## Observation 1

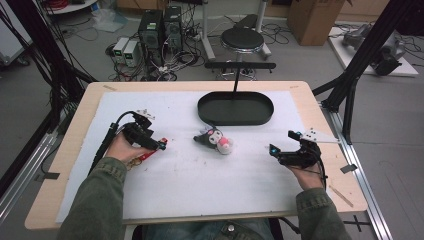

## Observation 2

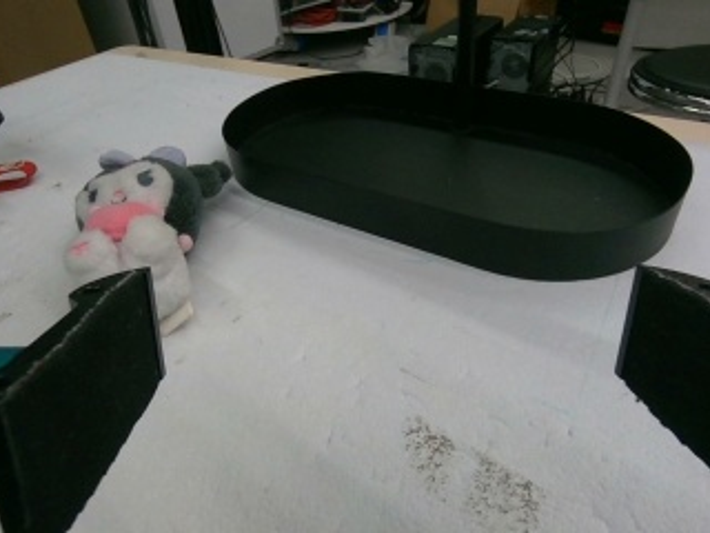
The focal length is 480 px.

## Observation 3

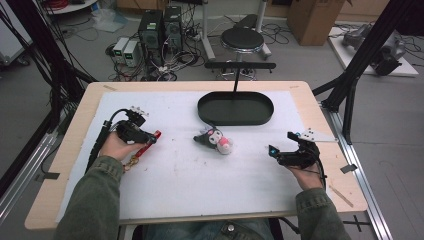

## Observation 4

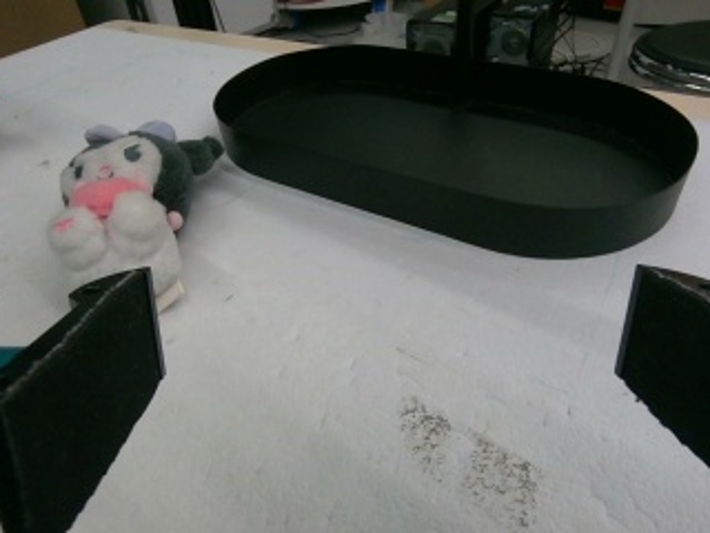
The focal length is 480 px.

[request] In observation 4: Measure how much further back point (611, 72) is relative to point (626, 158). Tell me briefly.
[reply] The front-to-back separation from point (626, 158) back to point (611, 72) is 1304 mm.
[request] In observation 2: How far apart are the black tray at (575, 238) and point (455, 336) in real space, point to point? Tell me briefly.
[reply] The black tray at (575, 238) and point (455, 336) are 70 mm apart.
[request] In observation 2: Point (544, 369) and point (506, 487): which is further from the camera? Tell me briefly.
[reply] Comparing how far point (544, 369) and point (506, 487) are from the camera, the farther is point (544, 369).
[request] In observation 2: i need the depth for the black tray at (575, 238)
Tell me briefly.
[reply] The camera is separated from the black tray at (575, 238) by 219 mm.
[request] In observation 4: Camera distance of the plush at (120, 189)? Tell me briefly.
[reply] The plush at (120, 189) lies at roughly 205 mm from the camera.
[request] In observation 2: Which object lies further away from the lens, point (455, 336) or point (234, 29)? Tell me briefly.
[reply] Of the pair point (455, 336) and point (234, 29), the one farther out is point (234, 29).
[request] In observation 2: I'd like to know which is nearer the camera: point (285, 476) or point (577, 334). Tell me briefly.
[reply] Between point (285, 476) and point (577, 334), the one more in the foreground is point (285, 476).
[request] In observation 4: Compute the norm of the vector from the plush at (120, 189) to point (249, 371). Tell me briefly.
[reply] Straight-line distance, the plush at (120, 189) to point (249, 371): 97 mm.
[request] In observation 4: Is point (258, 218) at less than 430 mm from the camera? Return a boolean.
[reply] true
